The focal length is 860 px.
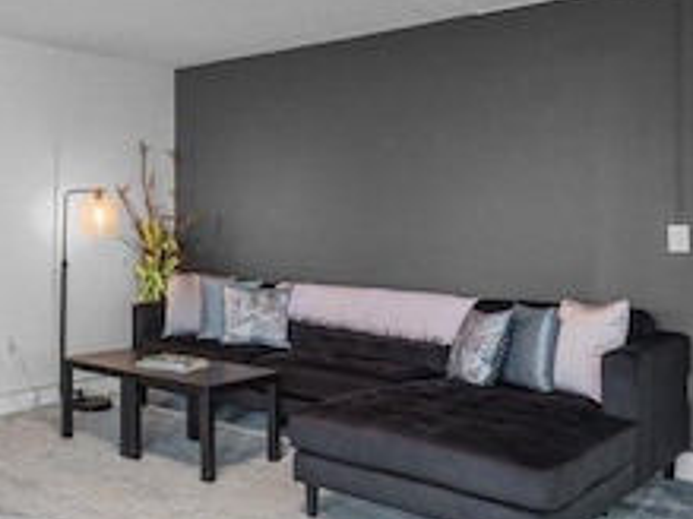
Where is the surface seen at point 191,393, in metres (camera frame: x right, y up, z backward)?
(-0.79, -0.68, -4.29)

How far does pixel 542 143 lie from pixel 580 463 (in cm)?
224

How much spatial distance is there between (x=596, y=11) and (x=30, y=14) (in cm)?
311

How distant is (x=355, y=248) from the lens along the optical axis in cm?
596

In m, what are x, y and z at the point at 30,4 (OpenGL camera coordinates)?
(-1.75, 1.43, -4.48)

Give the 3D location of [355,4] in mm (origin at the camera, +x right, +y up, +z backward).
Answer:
(18, 1454, -5012)

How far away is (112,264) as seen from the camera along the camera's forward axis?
622 centimetres

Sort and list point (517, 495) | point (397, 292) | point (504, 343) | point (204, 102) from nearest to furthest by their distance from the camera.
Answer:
1. point (517, 495)
2. point (504, 343)
3. point (397, 292)
4. point (204, 102)

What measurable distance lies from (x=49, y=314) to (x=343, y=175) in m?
2.24

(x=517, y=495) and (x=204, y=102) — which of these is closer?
(x=517, y=495)

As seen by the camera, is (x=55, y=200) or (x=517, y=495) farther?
(x=55, y=200)

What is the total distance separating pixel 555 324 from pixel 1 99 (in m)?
3.54

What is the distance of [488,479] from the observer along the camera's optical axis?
11.2ft

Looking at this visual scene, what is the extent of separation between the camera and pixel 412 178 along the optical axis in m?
5.73

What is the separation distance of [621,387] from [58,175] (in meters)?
3.66

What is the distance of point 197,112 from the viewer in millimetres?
6654

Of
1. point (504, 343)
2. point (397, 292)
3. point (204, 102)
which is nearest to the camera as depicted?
point (504, 343)

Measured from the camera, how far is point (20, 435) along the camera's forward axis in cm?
482

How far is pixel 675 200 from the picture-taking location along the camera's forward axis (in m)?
4.86

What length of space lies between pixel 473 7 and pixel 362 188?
1.34m

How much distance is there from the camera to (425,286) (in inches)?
225

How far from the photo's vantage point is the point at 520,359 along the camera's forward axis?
4643 mm
